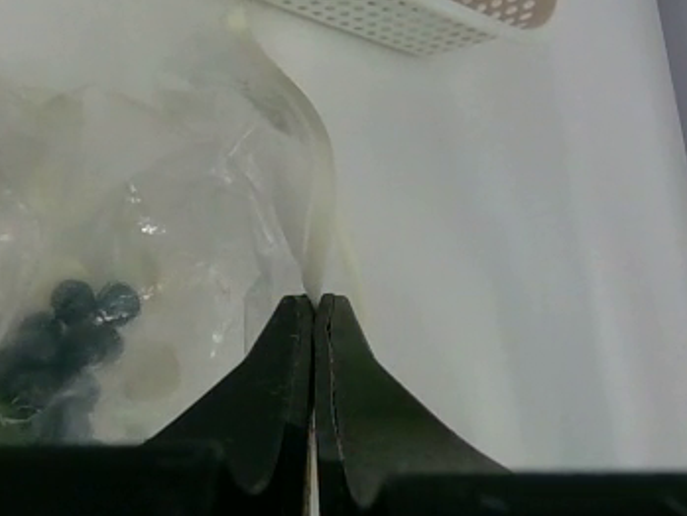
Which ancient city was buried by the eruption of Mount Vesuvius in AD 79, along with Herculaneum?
Pompeii
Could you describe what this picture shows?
A dark gripper pinches the edge of a clear plastic bag holding dark round items on a white surface, with part of a perforated white basket at the top.
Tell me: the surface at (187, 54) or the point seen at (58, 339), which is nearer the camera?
the point seen at (58, 339)
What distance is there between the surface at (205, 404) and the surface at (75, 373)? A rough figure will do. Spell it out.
twenty-three centimetres
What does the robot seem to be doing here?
Gripping a plastic bag
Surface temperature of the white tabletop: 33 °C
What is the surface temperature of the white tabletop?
The white tabletop's surface temperature is 33 °C.
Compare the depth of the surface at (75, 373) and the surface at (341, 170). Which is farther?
the surface at (341, 170)
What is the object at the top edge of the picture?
It is a white plastic basket with small holes in it.
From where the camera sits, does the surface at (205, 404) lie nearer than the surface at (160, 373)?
yes
